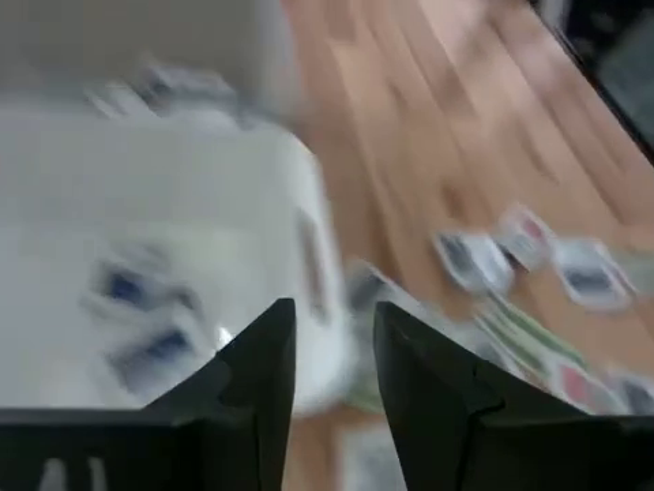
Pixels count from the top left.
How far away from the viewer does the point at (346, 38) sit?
449 mm
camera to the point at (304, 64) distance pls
404 mm
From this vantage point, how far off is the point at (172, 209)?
249 mm
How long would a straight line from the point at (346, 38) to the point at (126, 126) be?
311 mm
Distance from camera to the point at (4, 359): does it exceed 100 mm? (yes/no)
yes
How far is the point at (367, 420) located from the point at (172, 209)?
158 mm
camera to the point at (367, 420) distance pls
230 mm
